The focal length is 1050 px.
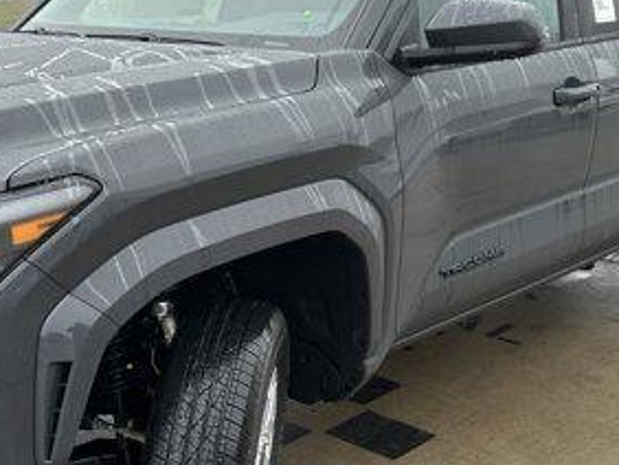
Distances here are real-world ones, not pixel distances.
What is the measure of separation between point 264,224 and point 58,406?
2.20ft

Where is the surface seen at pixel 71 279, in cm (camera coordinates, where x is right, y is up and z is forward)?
(-47, -9, 203)

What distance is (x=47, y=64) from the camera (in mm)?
2653

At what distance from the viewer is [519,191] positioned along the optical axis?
3519 mm

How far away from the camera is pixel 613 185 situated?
13.4ft

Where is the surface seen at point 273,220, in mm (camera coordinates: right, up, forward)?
(-87, 28, 2479)

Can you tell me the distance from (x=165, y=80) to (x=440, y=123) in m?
0.98

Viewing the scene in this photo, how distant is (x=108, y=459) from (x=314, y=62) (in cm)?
114

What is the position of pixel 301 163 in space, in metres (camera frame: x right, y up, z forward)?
(-0.02, 0.17, 2.57)

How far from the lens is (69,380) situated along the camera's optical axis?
204 centimetres

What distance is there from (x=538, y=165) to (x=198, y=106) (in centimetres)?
154

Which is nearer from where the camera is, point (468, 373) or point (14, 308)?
point (14, 308)

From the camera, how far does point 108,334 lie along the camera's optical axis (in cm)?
209

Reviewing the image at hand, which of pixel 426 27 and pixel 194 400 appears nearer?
pixel 194 400

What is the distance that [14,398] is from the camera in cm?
197

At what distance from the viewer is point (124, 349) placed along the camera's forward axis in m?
2.50

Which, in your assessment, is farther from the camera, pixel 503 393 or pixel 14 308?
pixel 503 393

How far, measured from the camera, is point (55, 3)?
12.8 ft

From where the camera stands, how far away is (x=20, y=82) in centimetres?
240

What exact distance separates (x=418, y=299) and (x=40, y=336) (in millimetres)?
1430

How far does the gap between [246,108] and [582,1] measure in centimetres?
194

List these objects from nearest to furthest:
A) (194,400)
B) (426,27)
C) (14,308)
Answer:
1. (14,308)
2. (194,400)
3. (426,27)

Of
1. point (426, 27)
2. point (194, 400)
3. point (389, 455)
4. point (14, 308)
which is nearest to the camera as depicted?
point (14, 308)
